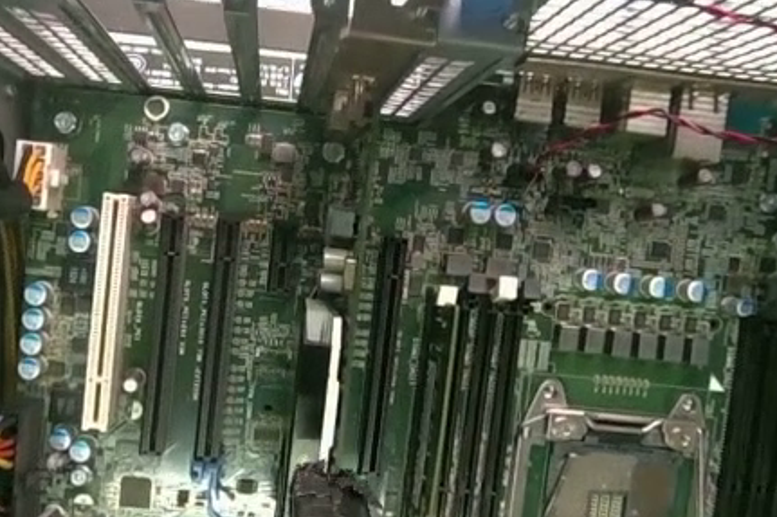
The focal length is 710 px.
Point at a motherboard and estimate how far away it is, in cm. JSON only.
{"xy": [453, 310], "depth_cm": 24.3}
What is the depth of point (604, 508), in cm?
27.4
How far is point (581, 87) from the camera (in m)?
0.250
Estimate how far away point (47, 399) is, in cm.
26.3
